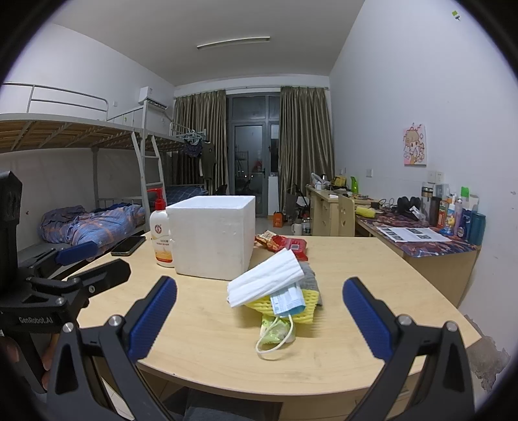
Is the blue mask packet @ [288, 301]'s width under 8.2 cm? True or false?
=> true
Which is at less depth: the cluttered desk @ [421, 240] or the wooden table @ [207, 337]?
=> It looks like the wooden table is nearer.
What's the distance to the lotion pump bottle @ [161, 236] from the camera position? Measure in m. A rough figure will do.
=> 0.44 m or so.
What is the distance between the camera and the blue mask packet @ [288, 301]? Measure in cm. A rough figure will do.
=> It's about 26 cm away.
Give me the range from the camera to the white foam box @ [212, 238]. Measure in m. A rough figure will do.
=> I'd estimate 0.39 m.
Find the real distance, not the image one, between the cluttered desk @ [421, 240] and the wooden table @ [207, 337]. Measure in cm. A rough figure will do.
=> My estimate is 83 cm.
